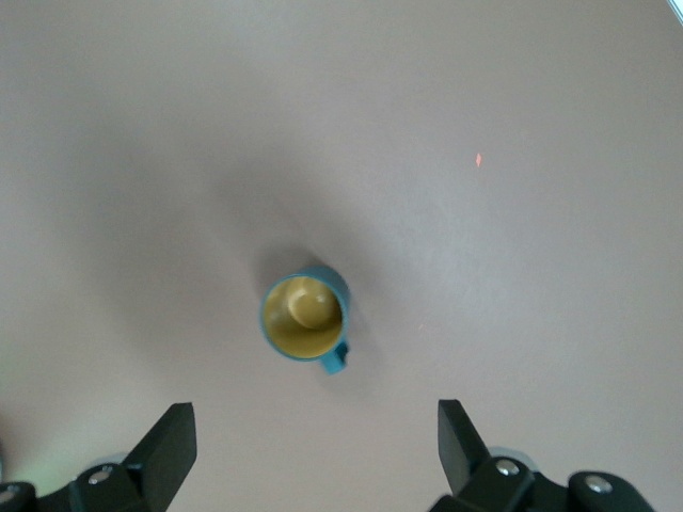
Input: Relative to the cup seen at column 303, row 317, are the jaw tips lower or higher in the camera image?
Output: lower
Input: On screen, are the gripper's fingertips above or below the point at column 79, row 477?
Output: above
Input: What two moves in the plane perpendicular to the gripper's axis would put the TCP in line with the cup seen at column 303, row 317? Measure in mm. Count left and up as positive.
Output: (32, -44)
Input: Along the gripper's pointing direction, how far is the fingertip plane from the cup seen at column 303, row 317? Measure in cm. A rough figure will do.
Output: 30
